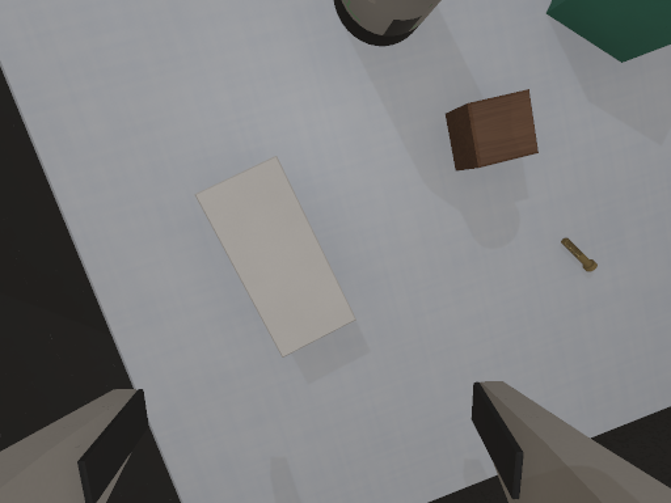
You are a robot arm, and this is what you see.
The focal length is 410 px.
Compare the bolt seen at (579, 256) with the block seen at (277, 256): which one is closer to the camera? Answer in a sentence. The closer one is the block.
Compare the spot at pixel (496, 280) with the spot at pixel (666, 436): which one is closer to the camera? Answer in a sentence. The closer one is the spot at pixel (496, 280).
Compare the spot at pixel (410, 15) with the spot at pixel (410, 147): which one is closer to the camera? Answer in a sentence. The closer one is the spot at pixel (410, 15).
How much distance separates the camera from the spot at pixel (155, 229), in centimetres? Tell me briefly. Roughly 21.8 centimeters.
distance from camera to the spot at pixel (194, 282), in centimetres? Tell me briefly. About 22.5 centimeters.
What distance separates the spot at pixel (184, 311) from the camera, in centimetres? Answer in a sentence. The depth is 22.6 centimeters.
